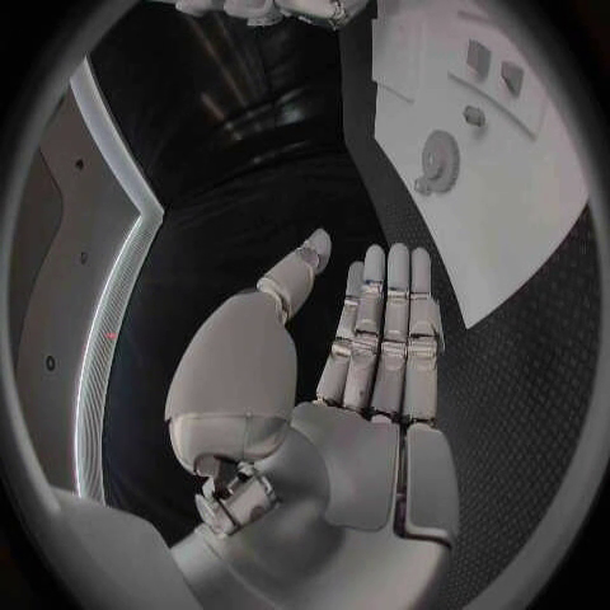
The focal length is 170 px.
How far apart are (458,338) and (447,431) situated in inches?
4.75

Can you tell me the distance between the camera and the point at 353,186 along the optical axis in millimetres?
1055

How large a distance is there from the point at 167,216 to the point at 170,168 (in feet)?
1.497

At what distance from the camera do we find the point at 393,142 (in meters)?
0.254

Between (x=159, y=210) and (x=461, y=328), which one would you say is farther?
(x=159, y=210)

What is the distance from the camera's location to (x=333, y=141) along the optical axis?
1.091 metres

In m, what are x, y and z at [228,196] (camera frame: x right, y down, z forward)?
(-0.672, -0.742, 1.261)

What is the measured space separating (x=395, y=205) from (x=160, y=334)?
4.138ft

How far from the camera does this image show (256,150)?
112.1 cm

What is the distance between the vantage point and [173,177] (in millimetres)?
1102

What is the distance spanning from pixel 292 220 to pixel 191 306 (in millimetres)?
740

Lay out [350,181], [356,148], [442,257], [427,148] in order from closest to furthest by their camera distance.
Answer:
[427,148] < [442,257] < [356,148] < [350,181]

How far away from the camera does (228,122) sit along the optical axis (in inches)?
34.48

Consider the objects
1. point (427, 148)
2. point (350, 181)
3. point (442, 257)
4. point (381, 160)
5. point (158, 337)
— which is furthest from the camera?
point (350, 181)

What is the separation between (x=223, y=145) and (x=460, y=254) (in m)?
1.528

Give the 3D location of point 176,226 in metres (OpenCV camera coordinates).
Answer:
(-1.188, -0.571, 1.231)

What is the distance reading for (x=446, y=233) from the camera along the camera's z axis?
17.2 centimetres

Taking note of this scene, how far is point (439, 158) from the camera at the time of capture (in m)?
0.135

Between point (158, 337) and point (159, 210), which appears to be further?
point (159, 210)

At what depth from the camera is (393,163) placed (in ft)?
0.917

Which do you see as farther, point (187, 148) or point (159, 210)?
point (159, 210)

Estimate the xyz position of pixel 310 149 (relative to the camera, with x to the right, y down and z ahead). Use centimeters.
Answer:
(2.4, -99.6, 116.1)

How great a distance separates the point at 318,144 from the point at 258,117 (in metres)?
0.483
